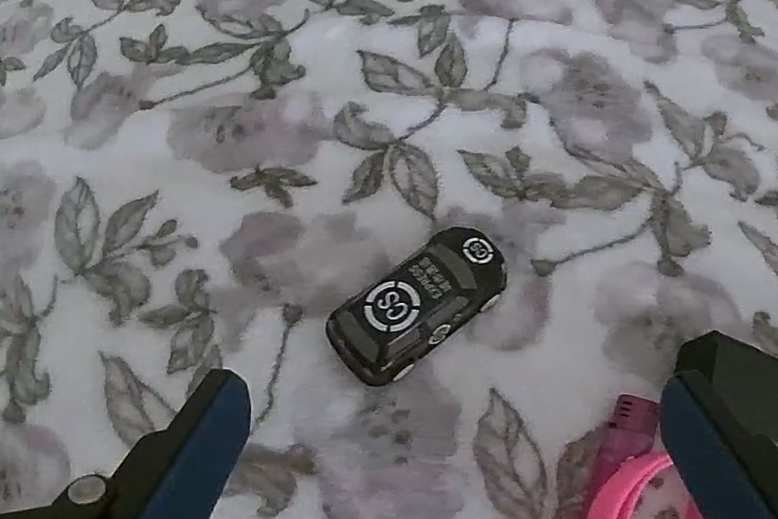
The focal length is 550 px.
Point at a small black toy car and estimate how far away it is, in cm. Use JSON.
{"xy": [391, 324], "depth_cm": 18.3}
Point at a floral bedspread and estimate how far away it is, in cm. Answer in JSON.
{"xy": [162, 89], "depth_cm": 24.7}
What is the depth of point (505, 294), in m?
0.22
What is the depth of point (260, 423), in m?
0.19
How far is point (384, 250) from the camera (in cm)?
22.3
